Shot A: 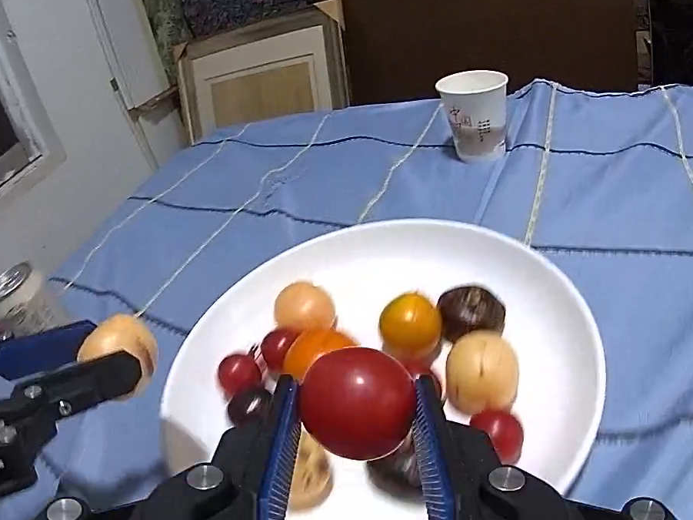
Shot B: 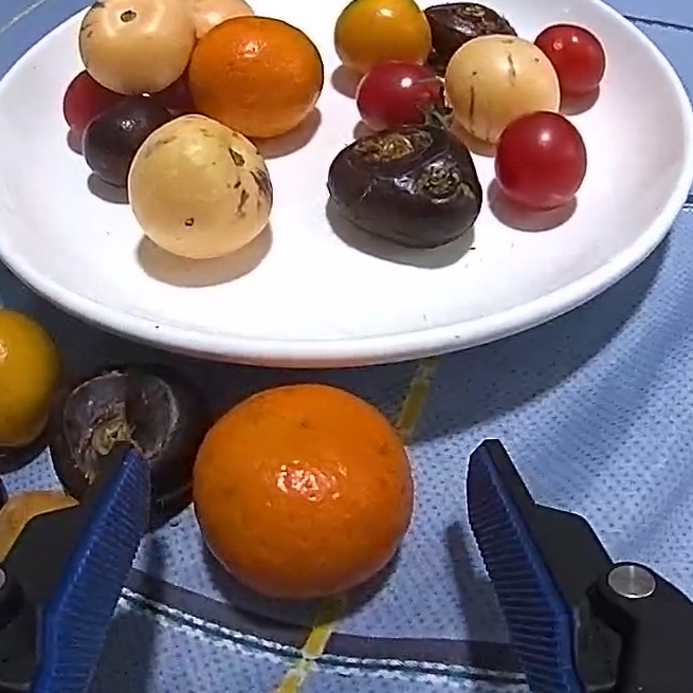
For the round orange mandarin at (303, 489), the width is 44 mm.
